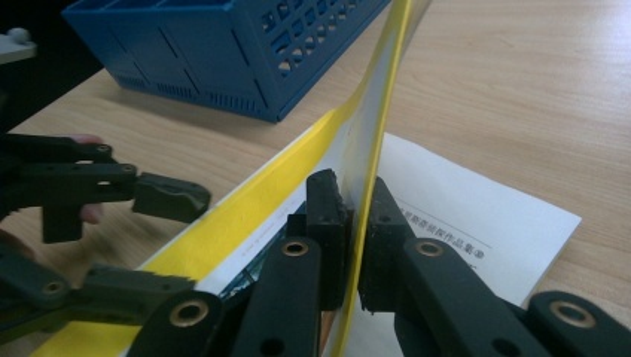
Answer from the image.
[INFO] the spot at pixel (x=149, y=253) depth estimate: 19.7 centimetres.
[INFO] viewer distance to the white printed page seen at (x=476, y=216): 15.2 centimetres.
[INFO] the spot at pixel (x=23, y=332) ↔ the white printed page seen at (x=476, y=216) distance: 19.3 centimetres.
